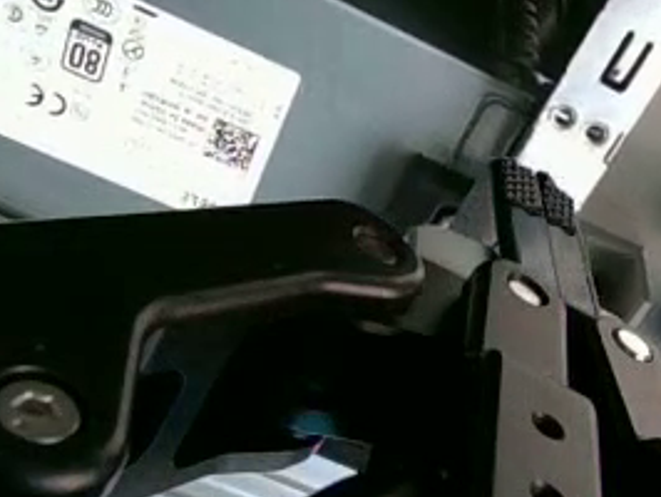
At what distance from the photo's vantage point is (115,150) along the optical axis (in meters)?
0.222

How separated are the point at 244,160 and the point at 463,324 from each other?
0.109m

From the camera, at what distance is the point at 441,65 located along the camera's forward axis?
20.0cm

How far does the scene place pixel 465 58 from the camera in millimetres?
200

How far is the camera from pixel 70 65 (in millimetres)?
214

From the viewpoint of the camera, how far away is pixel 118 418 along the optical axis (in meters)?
0.077

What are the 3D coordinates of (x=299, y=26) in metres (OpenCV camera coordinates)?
(-0.006, -0.044, 0.201)

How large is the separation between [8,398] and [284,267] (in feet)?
0.116

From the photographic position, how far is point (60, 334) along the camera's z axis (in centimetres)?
8.3

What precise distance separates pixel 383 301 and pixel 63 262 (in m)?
0.035

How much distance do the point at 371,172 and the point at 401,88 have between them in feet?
0.067

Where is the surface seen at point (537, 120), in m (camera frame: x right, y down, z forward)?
(0.040, -0.024, 0.186)

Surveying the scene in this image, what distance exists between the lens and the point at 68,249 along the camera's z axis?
0.093m

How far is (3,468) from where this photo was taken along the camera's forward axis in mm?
70

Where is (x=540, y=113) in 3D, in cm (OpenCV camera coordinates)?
(4.0, -2.6, 18.5)

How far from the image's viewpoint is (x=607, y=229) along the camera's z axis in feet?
1.250
